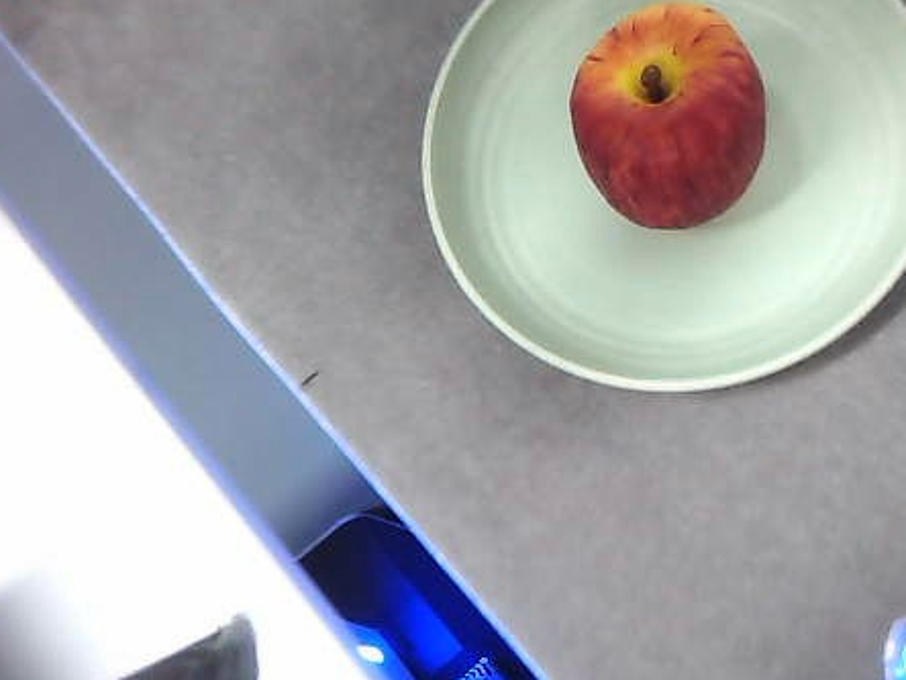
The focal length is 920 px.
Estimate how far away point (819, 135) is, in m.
0.38
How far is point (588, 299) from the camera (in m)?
0.38
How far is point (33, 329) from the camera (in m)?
0.41
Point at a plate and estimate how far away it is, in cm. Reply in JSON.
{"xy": [809, 250], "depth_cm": 36.6}
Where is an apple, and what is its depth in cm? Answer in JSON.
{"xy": [666, 117], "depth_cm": 30.9}
